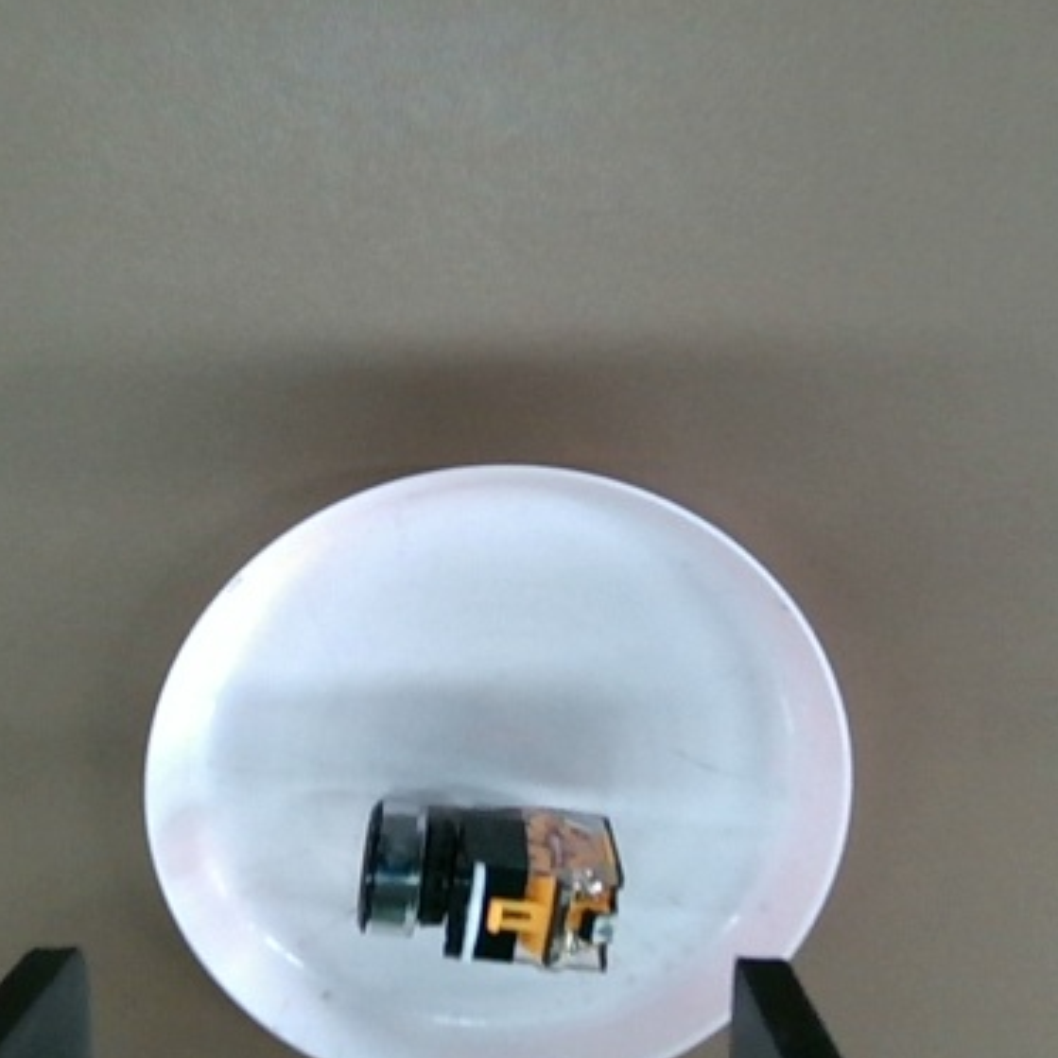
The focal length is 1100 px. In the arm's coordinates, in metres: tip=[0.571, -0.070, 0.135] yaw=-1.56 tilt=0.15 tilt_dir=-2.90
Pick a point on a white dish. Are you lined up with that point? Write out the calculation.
White dish: at (489, 633)
Where the gripper would land: (428, 677)
Error right in the image ≈ 0.016 m
Error up in the image ≈ 0.012 m
Image right, in the arm's axes = (cos(yaw), sin(yaw)) = (cos(-1.56), sin(-1.56)) = (0.011, -1.000)
Image up, in the arm's axes = (-sin(yaw), cos(yaw)) = (1.000, 0.011)
Move = error right * image right + error up * image up = 0.016 * (0.011, -1.000) + 0.012 * (1.000, 0.011) = (0.012, -0.016) m
New position = tip + move = (0.571, -0.070) + (0.012, -0.016) = (0.583, -0.086) m
Length of the move = sqrt(0.012^2 + (-0.016)^2) = 0.02000 m
Lined up (within 0.02 m)? 0.02000 >= 0.02, so no
